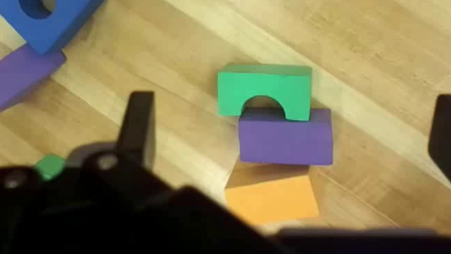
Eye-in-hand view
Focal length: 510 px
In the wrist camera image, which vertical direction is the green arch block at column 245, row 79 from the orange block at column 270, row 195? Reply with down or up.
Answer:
up
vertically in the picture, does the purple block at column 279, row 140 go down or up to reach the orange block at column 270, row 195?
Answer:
down
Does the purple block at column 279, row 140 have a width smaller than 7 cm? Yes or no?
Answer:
yes
